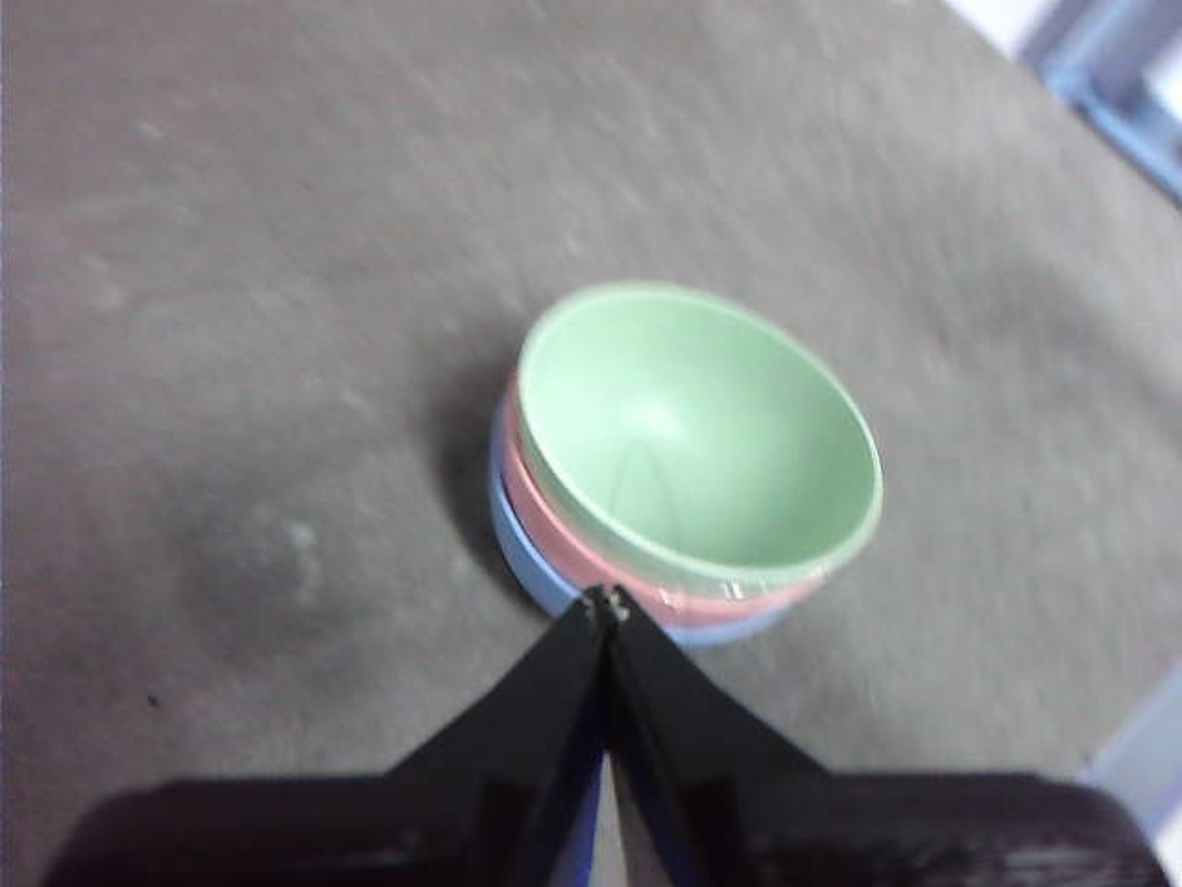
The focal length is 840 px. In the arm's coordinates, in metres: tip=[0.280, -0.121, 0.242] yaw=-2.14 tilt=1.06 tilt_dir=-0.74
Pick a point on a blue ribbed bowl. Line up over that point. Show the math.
Blue ribbed bowl: at (519, 562)
Going straight down, the gripper lands: below the image
Offset right in the image ≈ 0.016 m
Offset up in the image ≈ 0.109 m
Image right, in the arm's axes = (cos(yaw), sin(yaw)) = (cos(-2.14), sin(-2.14)) = (-0.539, -0.842)
Image up, in the arm's axes = (-sin(yaw), cos(yaw)) = (0.842, -0.539)
Move = offset right × image right + offset up × image up = 0.016 × (-0.539, -0.842) + 0.109 × (0.842, -0.539) = (0.083, -0.072) m
Goal = tip + move = (0.280, -0.121) + (0.083, -0.072) = (0.363, -0.193) m
Length of the move = √(0.083² + (-0.072)²) = 0.110 m
Already lined up (within 0.02 m)? 0.110 ≥ 0.02, so no
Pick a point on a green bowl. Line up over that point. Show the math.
Green bowl: at (695, 435)
Going straight down, the gripper lands: below the image
Offset right in the image ≈ 0.100 m
Offset up in the image ≈ 0.200 m
Image right, in the arm's axes = (cos(yaw), sin(yaw)) = (cos(-2.14), sin(-2.14)) = (-0.539, -0.842)
Image up, in the arm's axes = (-sin(yaw), cos(yaw)) = (0.842, -0.539)
Move = offset right × image right + offset up × image up = 0.100 × (-0.539, -0.842) + 0.200 × (0.842, -0.539) = (0.114, -0.192) m
Goal = tip + move = (0.280, -0.121) + (0.114, -0.192) = (0.394, -0.313) m
Length of the move = √(0.114² + (-0.192)²) = 0.223 m
Already lined up (within 0.02 m)? 0.223 ≥ 0.02, so no
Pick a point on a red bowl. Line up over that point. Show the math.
Red bowl: at (553, 522)
Going straight down, the gripper lands: below the image
Offset right in the image ≈ 0.021 m
Offset up in the image ≈ 0.105 m
Image right, in the arm's axes = (cos(yaw), sin(yaw)) = (cos(-2.14), sin(-2.14)) = (-0.539, -0.842)
Image up, in the arm's axes = (-sin(yaw), cos(yaw)) = (0.842, -0.539)
Move = offset right × image right + offset up × image up = 0.021 × (-0.539, -0.842) + 0.105 × (0.842, -0.539) = (0.077, -0.074) m
Goal = tip + move = (0.280, -0.121) + (0.077, -0.074) = (0.357, -0.195) m
Length of the move = √(0.077² + (-0.074)²) = 0.107 m
Already lined up (within 0.02 m)? 0.107 ≥ 0.02, so no
